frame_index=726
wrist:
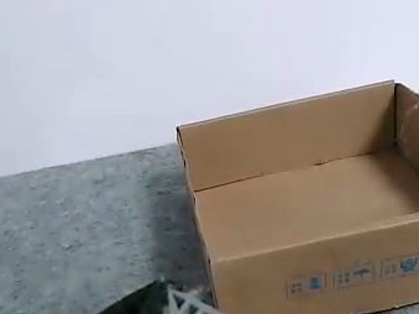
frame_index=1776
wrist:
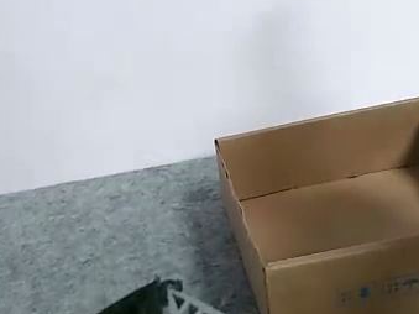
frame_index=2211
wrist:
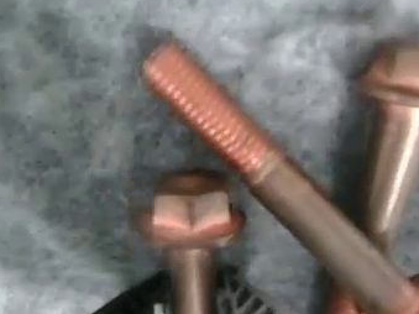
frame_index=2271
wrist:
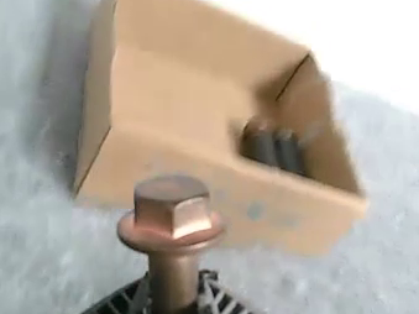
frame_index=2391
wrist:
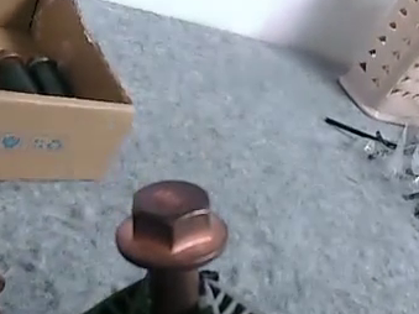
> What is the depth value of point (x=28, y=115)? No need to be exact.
Point (x=28, y=115) appears at a camera distance of 25 centimetres.
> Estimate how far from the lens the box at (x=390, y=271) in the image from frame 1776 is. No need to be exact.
The estimated depth of the box at (x=390, y=271) in the image from frame 1776 from the camera is 25 centimetres.
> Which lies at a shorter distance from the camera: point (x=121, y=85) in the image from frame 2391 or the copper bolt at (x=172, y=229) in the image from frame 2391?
Depth-wise, of point (x=121, y=85) in the image from frame 2391 and the copper bolt at (x=172, y=229) in the image from frame 2391, the nearer is the copper bolt at (x=172, y=229) in the image from frame 2391.
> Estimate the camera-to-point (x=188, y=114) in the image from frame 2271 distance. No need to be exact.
Measured from the camera, point (x=188, y=114) in the image from frame 2271 is 37 centimetres away.
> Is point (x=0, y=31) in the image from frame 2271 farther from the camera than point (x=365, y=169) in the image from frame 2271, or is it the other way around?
In terms of distance to the camera, between point (x=0, y=31) in the image from frame 2271 and point (x=365, y=169) in the image from frame 2271 the larger belongs to point (x=365, y=169) in the image from frame 2271.
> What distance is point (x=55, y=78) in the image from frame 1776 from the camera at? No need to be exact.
Along the camera's viewing axis, point (x=55, y=78) in the image from frame 1776 is 44 centimetres out.
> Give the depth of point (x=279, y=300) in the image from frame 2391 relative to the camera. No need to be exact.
From the lens, point (x=279, y=300) in the image from frame 2391 is about 30 centimetres away.
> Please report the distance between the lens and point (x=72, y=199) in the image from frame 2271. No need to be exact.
The estimated depth of point (x=72, y=199) in the image from frame 2271 from the camera is 28 centimetres.
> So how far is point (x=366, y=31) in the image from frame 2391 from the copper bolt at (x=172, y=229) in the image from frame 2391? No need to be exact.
Point (x=366, y=31) in the image from frame 2391 and the copper bolt at (x=172, y=229) in the image from frame 2391 sit about 60 centimetres from each other.
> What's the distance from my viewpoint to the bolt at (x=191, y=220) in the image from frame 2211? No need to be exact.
The bolt at (x=191, y=220) in the image from frame 2211 is at a depth of 10 centimetres.
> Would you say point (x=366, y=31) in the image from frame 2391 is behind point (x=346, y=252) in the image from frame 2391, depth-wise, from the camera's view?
Yes.
